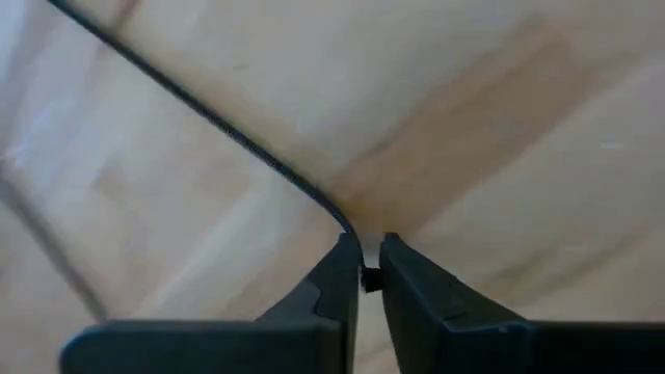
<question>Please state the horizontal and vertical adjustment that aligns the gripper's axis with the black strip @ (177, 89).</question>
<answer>6.0 centimeters left and 4.9 centimeters up</answer>
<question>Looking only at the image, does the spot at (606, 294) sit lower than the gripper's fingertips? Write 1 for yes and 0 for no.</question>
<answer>1</answer>
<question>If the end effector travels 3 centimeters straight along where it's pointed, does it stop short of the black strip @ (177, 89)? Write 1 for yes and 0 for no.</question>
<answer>0</answer>
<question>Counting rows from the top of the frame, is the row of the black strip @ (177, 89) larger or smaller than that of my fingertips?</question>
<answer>smaller</answer>
